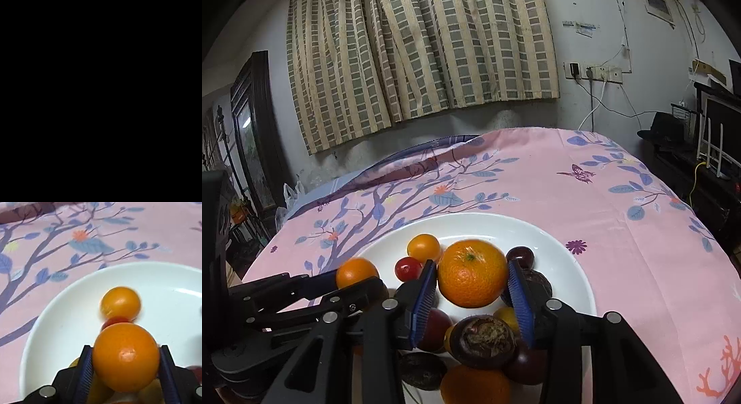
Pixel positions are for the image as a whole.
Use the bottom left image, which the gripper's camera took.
breadth of the smooth orange at (125, 361) (centimeters)	3
